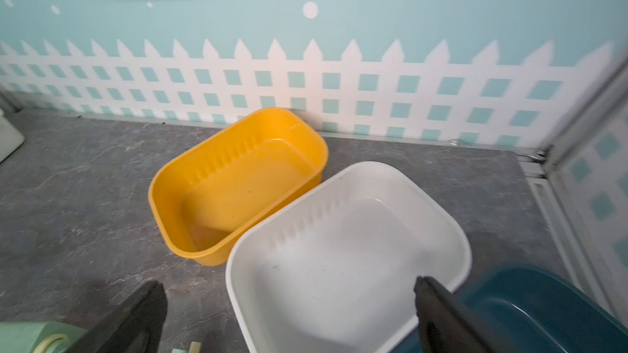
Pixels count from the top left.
Q: Would you say the white storage box at (324,269) is less than 0.6 m from the gripper's fingertips? Format: JSON
A: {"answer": true}
